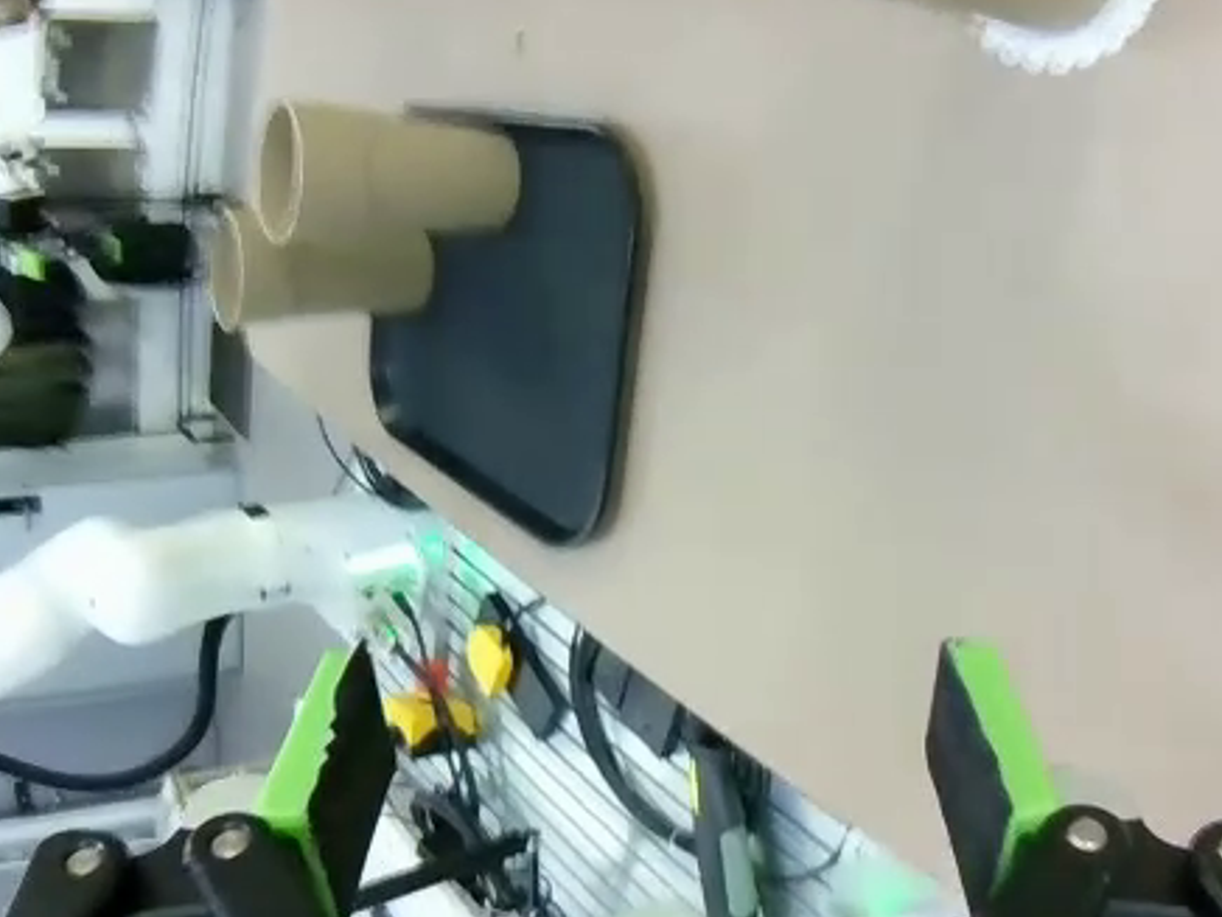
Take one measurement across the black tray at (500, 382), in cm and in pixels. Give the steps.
Actual size ≈ 26.2 cm
Edge pixels: (482, 496), (533, 118)
Size in the image = √((533 − 482)² + (496 − 118)²) = 381 px
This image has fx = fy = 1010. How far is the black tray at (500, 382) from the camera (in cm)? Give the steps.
Distance = focal length × actual size / size in the image = 1010 × 26.2 / 381 = 69.5 cm
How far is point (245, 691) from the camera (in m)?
4.405
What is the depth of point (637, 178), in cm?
56.3
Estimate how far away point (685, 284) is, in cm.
54.0
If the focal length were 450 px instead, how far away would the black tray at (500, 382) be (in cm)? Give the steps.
Distance = focal length × actual size / size in the image = 450 × 26.2 / 381 = 30.9 cm
